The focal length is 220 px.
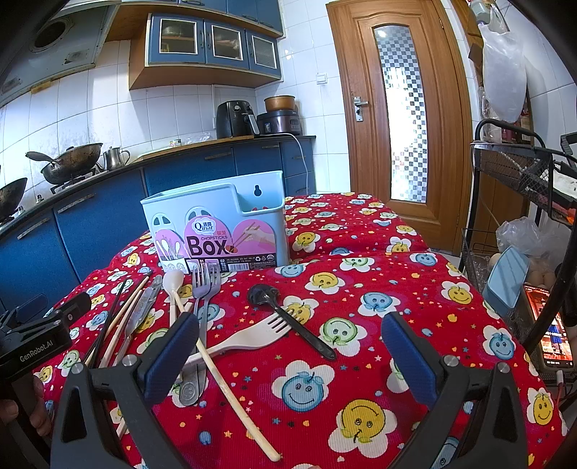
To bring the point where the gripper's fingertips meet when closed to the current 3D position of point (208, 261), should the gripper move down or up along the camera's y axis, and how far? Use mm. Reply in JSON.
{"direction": "up", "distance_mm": 23}

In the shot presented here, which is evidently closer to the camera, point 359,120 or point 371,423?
point 371,423

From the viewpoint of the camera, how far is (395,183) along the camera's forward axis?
4.381 feet

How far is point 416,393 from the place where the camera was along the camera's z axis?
6.3cm

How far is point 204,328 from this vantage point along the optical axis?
17.9 centimetres

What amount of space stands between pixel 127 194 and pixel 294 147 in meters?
1.096

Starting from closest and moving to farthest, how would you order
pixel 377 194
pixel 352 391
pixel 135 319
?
pixel 352 391
pixel 135 319
pixel 377 194

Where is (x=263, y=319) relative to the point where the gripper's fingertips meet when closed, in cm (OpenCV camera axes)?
(-2.4, 2.3, 5.7)

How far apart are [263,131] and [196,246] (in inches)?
56.59

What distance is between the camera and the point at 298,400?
0.371ft

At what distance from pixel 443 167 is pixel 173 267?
1498mm

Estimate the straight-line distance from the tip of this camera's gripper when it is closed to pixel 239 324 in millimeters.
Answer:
76

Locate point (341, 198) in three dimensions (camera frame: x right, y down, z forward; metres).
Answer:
(0.125, -0.126, 0.515)

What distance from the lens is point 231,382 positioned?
12.9cm

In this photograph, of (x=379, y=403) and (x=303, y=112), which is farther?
(x=303, y=112)

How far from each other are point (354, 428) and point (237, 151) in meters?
1.137

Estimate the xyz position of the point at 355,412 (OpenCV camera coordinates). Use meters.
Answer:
(0.038, 0.093, 0.099)

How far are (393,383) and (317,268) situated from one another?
0.508ft

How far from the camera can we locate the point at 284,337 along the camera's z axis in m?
0.165

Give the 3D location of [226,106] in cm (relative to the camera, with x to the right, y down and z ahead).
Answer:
(-39.3, -90.0, 112.5)

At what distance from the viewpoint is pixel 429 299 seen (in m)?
0.173

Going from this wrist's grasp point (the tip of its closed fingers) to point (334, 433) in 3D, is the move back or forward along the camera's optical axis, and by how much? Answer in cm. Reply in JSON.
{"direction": "back", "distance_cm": 4.0}

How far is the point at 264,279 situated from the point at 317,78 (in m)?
1.671

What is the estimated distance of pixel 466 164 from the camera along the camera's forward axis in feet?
3.186

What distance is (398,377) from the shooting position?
0.372ft

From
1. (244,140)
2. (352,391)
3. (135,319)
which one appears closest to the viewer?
(352,391)

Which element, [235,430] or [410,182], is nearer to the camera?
[235,430]
